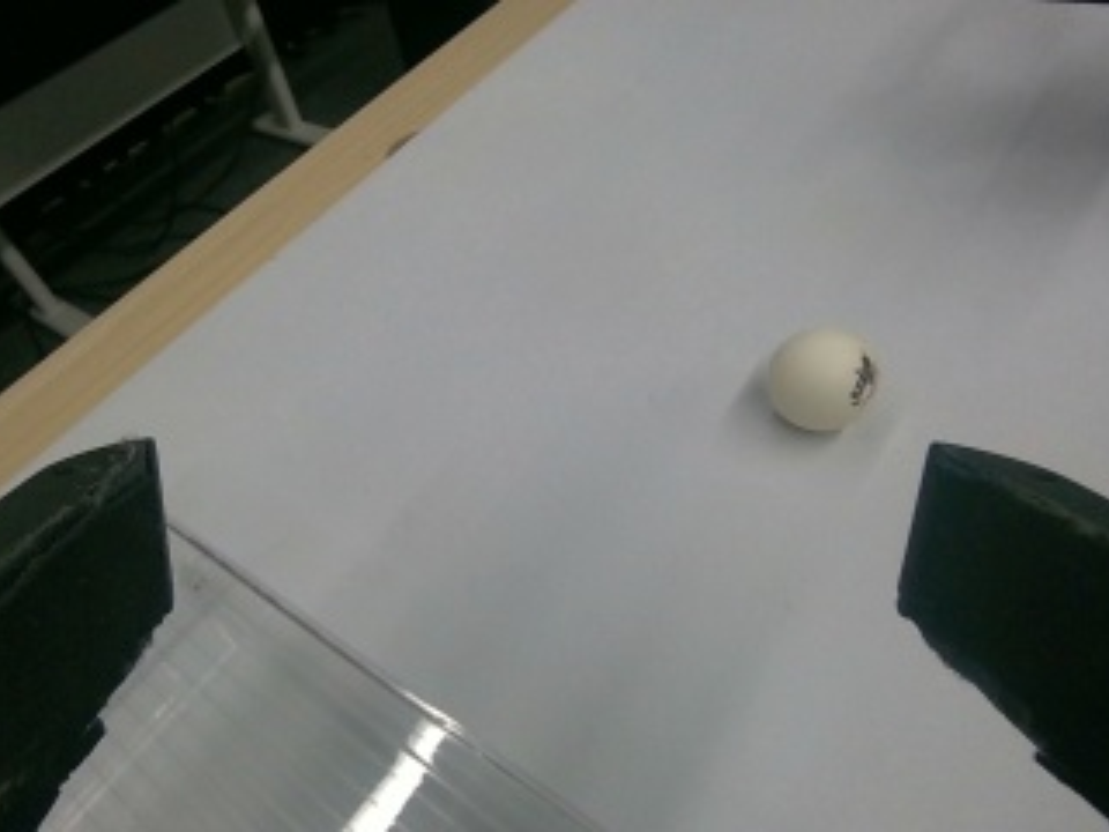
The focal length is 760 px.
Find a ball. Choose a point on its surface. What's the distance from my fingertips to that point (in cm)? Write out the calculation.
Where the fingertips would meet: pixel (532, 466), depth ~ 11.4 cm
Ball: pixel (823, 379), depth ~ 27.7 cm
Ahead = object depth - fingertip depth = 27.7 - 11.4 = 16.3 cm
Right of the fingertips ~ 12.1 cm
Down from the fingertips ~ -2.1 cm
Total distance = sqrt(ahead**2 + right**2 + down**2) = sqrt(16.3**2 + 12.1**2 + (-2.1)**2) = 20.4 cm
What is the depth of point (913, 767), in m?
0.225
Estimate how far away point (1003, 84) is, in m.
0.421
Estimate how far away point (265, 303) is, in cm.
42.6
